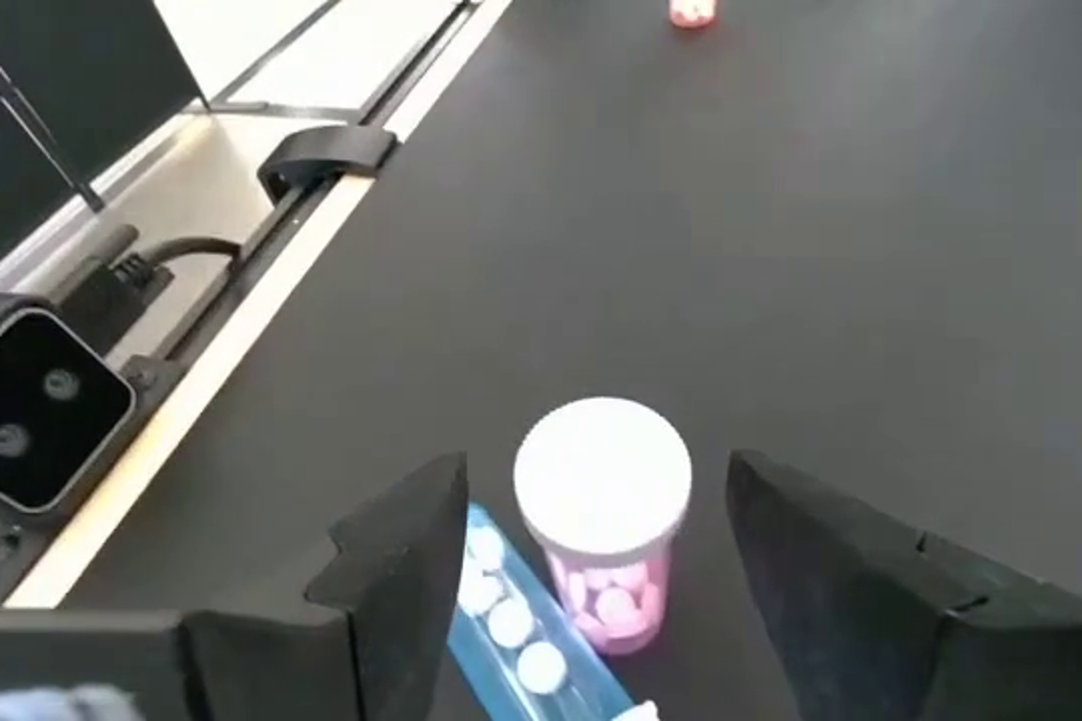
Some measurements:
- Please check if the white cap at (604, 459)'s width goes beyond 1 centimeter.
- Yes
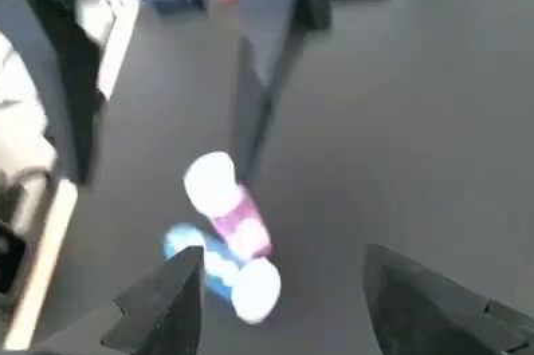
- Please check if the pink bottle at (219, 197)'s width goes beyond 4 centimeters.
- No
